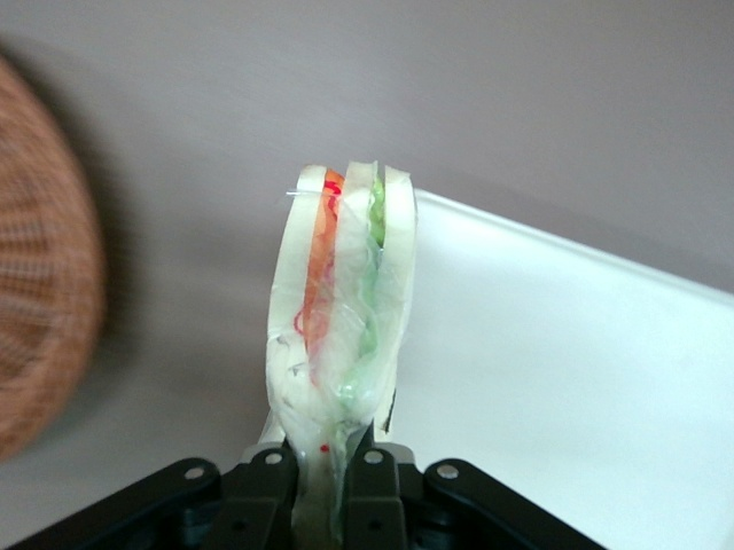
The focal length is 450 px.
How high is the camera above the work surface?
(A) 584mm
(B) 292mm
(B)
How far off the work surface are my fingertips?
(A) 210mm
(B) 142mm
(B)
